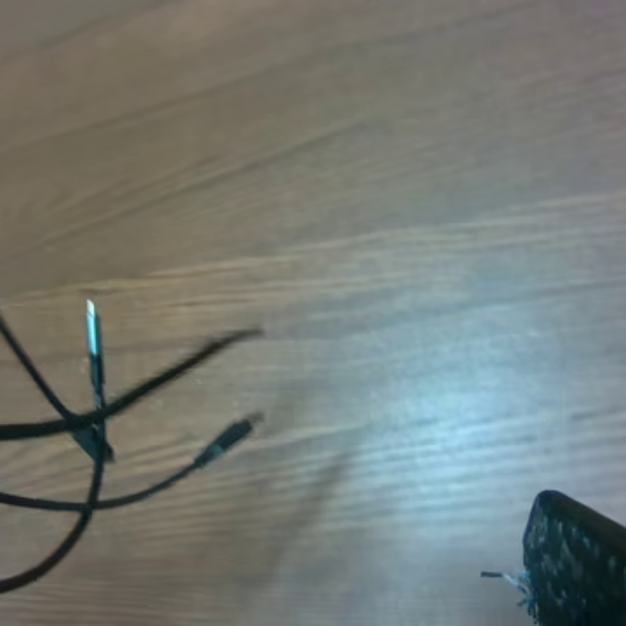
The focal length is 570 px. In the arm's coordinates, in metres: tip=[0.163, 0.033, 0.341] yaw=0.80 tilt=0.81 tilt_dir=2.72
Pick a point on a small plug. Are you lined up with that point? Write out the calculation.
Small plug: pixel (237, 432)
Where the gripper would land if lowered straight down: (423, 503)
Offset right in the picture ≈ -0.150 m
Offset up in the picture ≈ 0.057 m
Picture right, in the arm's axes = (cos(yaw), sin(yaw)) = (cos(0.80), sin(0.80)) = (0.697, 0.717)
Picture up, in the arm's axes = (-sin(yaw), cos(yaw)) = (-0.717, 0.697)
Move = offset right × picture right + offset up × picture up = -0.150 × (0.697, 0.717) + 0.057 × (-0.717, 0.697) = (-0.145, -0.068) m
New position = tip + move = (0.163, 0.033) + (-0.145, -0.068) = (0.018, -0.035) m
Length of the move = √((-0.145)² + (-0.068)²) = 0.160 m
Lined up (within 0.02 m)? 0.160 ≥ 0.02, so no
